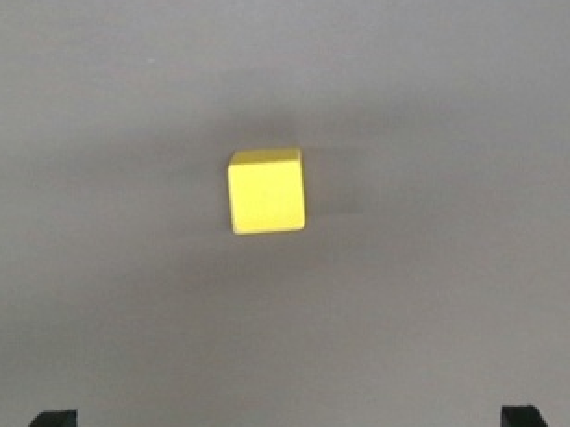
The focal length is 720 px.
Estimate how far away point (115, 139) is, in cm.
53.2
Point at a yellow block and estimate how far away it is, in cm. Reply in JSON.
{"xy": [265, 180], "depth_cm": 49.3}
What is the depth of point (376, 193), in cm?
55.0
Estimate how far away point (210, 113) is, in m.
0.53
